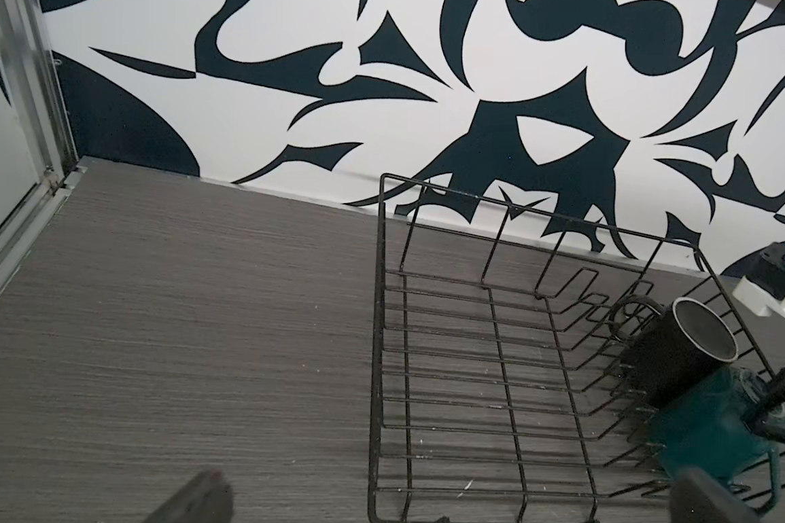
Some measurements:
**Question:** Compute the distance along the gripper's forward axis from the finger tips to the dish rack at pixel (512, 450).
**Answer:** 258 mm

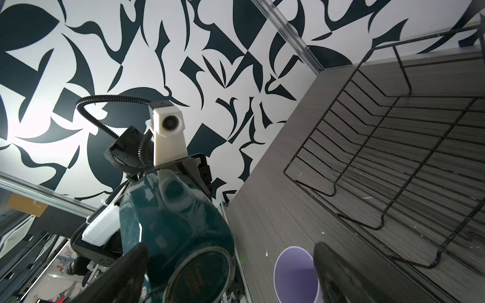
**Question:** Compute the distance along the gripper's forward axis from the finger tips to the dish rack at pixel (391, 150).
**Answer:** 263 mm

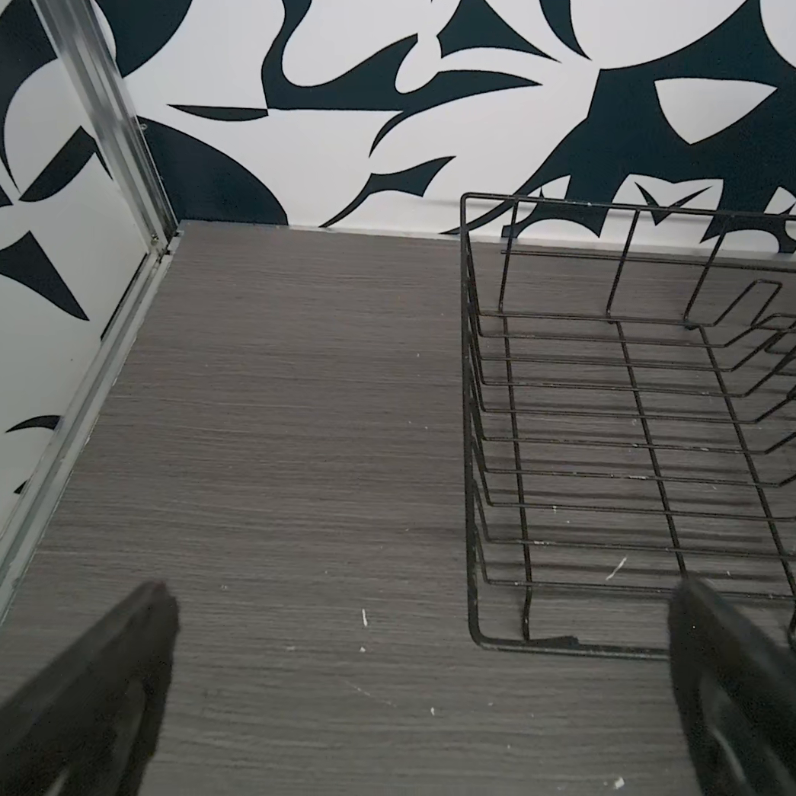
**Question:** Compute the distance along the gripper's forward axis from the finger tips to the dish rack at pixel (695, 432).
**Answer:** 295 mm

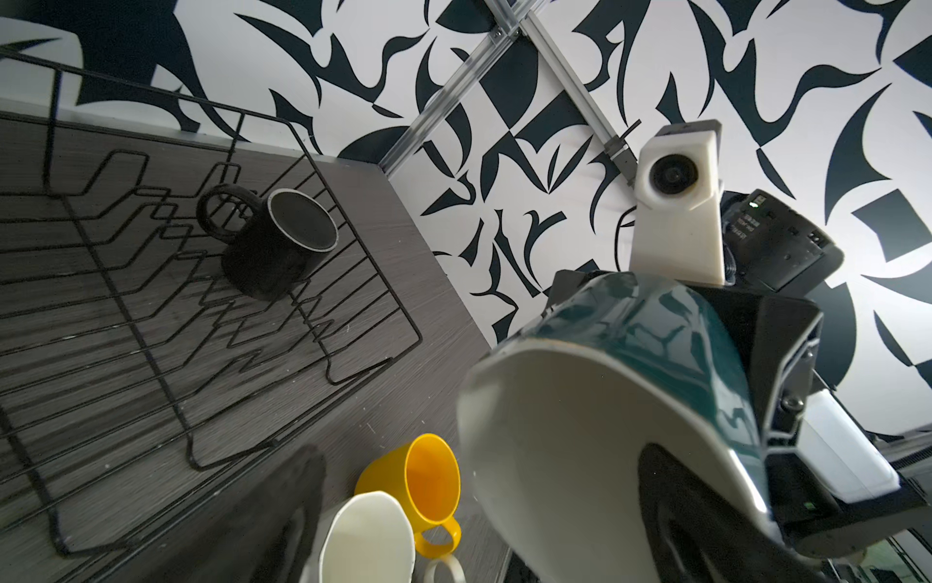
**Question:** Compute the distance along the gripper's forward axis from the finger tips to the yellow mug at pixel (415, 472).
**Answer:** 192 mm

